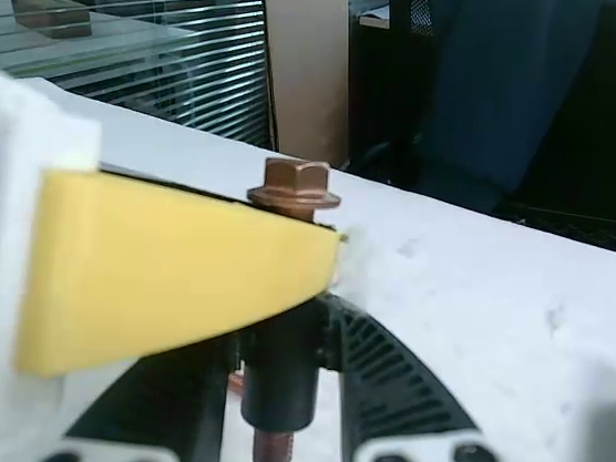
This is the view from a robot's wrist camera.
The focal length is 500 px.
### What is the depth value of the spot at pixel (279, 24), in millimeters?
1025 millimeters.

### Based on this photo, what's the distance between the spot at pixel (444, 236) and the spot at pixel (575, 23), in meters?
0.192 meters.

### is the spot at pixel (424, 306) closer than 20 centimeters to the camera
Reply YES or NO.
NO.

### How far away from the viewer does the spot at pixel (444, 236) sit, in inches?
15.3 inches.

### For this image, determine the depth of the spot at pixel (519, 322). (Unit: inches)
12.3 inches.

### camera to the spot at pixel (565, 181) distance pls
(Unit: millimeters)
542 millimeters.

